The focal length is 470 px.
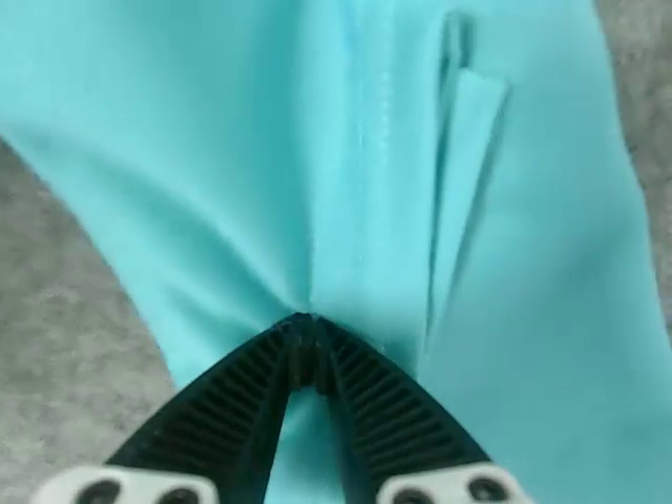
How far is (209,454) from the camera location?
0.083 metres

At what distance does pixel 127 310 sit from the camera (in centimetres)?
13.0

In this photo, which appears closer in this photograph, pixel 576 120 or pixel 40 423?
pixel 576 120

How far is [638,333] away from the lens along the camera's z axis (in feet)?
0.414

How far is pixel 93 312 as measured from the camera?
130 millimetres

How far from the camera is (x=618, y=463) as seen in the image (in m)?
0.145

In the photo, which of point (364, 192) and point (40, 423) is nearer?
point (364, 192)

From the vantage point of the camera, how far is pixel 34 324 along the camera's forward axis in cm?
13.2

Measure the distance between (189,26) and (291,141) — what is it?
0.030 metres

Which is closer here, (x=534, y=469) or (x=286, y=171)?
(x=286, y=171)

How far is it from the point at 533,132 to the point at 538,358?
0.202 feet

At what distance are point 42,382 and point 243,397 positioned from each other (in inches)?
3.26

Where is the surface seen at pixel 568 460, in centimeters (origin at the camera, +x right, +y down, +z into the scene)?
(6.7, 6.3, 14.4)

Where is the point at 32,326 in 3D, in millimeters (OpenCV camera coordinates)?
(-88, 20, 132)

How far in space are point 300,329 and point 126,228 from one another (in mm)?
49

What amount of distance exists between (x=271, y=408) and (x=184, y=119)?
0.216 ft

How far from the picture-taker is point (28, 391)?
143mm

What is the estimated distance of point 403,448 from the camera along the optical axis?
0.283ft

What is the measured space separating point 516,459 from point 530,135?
0.316 ft

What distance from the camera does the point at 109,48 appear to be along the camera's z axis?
3.86 inches

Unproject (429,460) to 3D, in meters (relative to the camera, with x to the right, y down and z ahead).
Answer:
(0.015, 0.036, 0.083)
